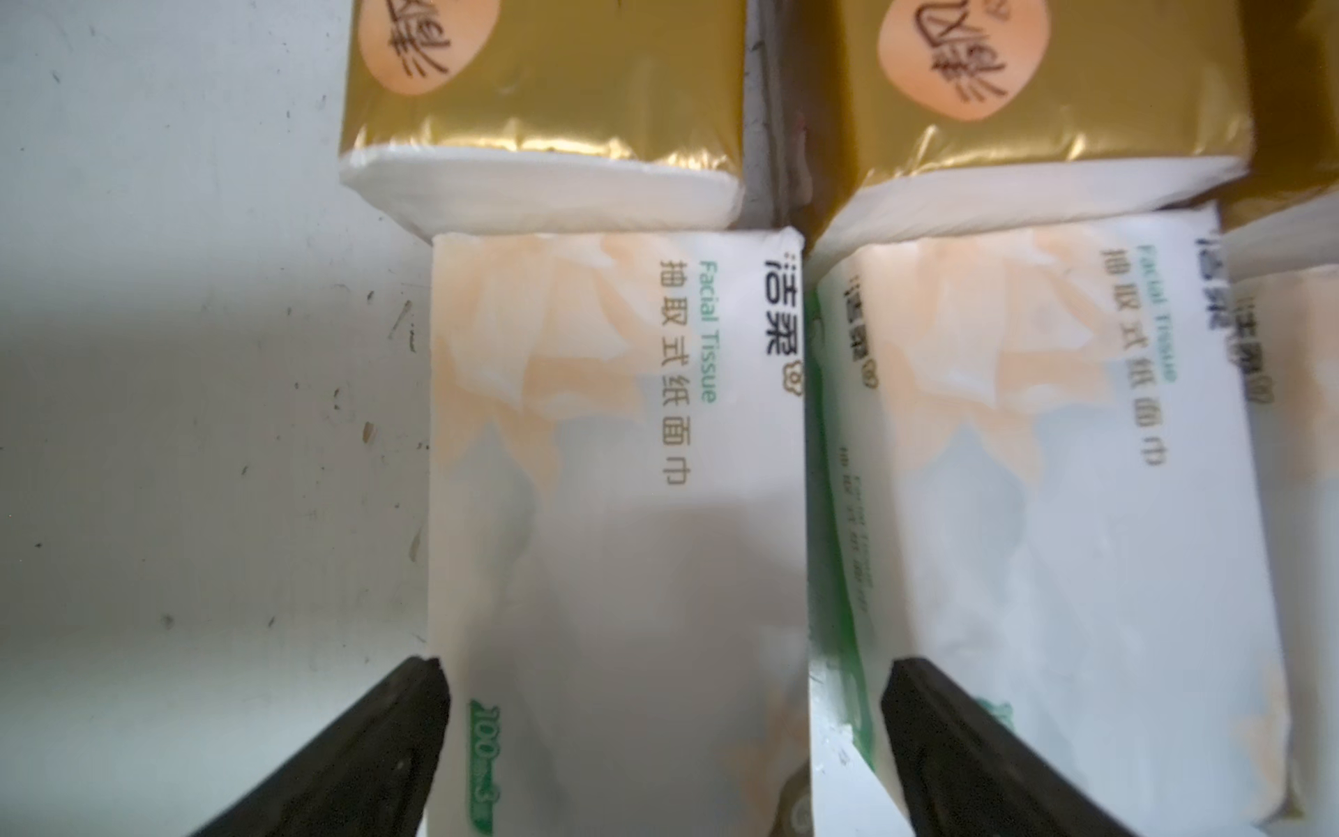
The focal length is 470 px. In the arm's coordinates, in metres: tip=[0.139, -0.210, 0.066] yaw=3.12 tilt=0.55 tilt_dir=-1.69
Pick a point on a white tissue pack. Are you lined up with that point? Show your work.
White tissue pack: at (621, 620)
Where the gripper would land: (666, 671)
Offset right in the picture ≈ -0.009 m
Offset up in the picture ≈ 0.010 m
Picture right, in the arm's axes = (cos(yaw), sin(yaw)) = (cos(3.12), sin(3.12)) = (-1.000, 0.022)
Picture up, in the arm's axes = (-sin(yaw), cos(yaw)) = (-0.022, -1.000)
Move = offset right × picture right + offset up × picture up = -0.009 × (-1.000, 0.022) + 0.010 × (-0.022, -1.000) = (0.009, -0.010) m
New position = tip + move = (0.139, -0.210) + (0.009, -0.010) = (0.148, -0.220) m
Length of the move = √(0.009² + (-0.010)²) = 0.013 m
Lined up (within 0.02 m)? 0.013 < 0.02, so yes
